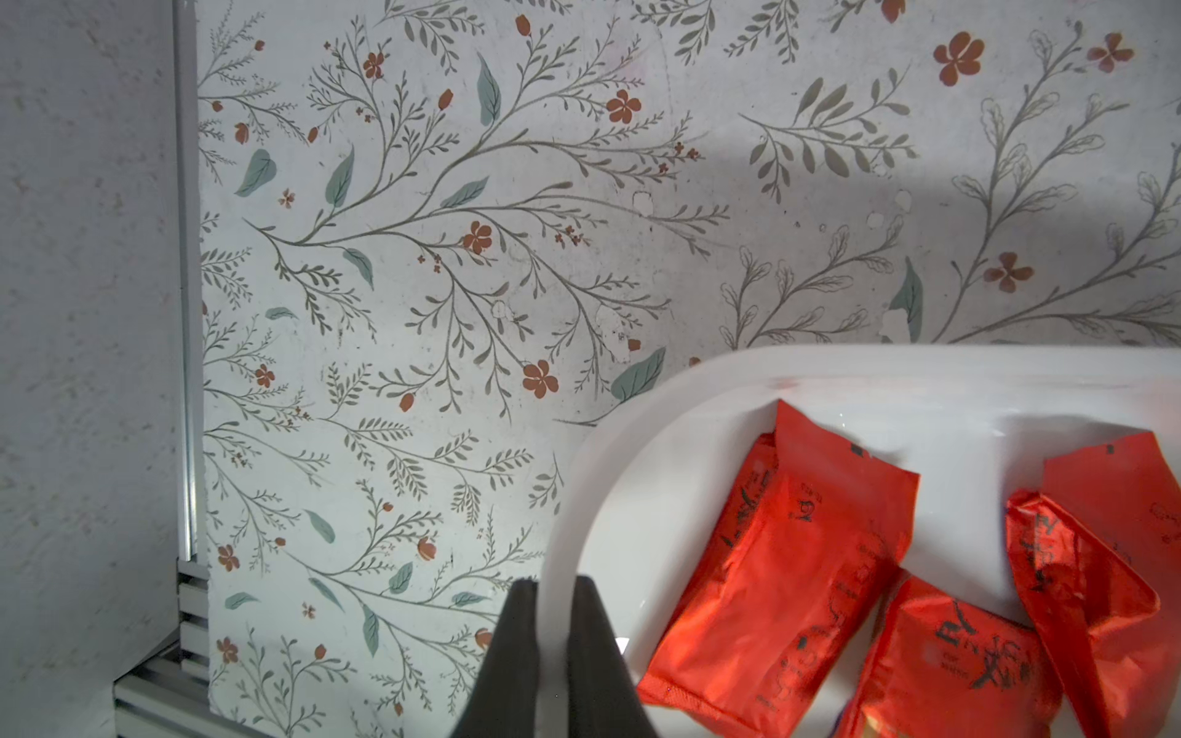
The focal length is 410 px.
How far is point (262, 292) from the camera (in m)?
0.259
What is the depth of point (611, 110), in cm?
19.5
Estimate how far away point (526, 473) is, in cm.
22.0
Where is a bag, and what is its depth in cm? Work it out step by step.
Pixel: (777, 601)
Edges: (706, 548), (859, 626)
Size in the image = sqrt((859 - 706)^2 + (626 - 548)^2) = 172 px
Physical size: about 5.3 cm
Depth = focal length * physical size / size in the image = 410 * 5.3 / 172 = 12.6 cm
